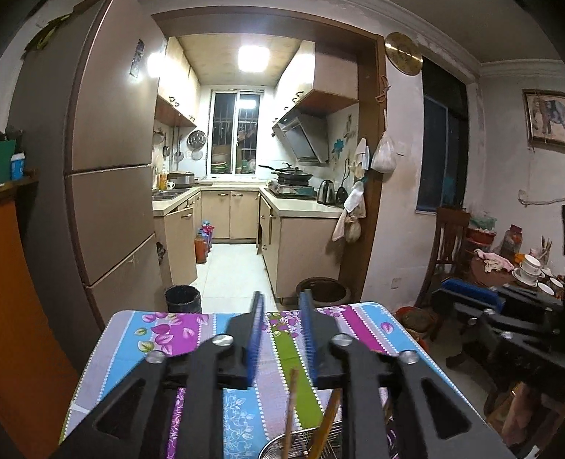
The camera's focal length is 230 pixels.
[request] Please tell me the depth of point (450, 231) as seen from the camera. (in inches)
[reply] The camera is 59.2 in from point (450, 231).
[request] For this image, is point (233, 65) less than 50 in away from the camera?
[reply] no
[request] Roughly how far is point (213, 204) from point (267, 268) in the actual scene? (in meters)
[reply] They're about 1.241 m apart.
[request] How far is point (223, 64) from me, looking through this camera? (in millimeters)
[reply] Approximately 2049 mm.
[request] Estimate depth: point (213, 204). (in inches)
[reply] 111.7 in.
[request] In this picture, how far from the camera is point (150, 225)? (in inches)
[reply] The camera is 37.5 in from point (150, 225).
